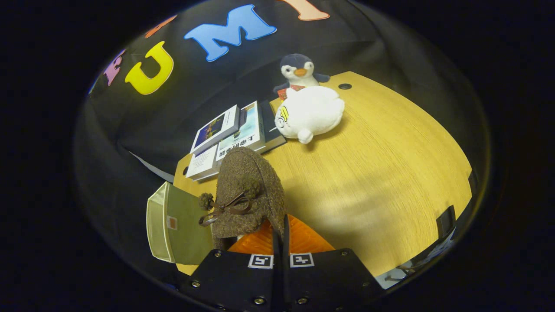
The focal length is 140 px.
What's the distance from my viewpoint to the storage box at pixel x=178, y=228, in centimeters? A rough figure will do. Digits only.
24

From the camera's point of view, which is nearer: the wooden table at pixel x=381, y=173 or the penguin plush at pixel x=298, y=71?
wooden table

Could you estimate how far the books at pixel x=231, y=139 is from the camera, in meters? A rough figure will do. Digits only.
0.42

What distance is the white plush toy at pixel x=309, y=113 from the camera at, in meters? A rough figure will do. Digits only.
0.31

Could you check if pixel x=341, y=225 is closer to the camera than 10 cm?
No.

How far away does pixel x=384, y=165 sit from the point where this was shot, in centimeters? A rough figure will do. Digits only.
25

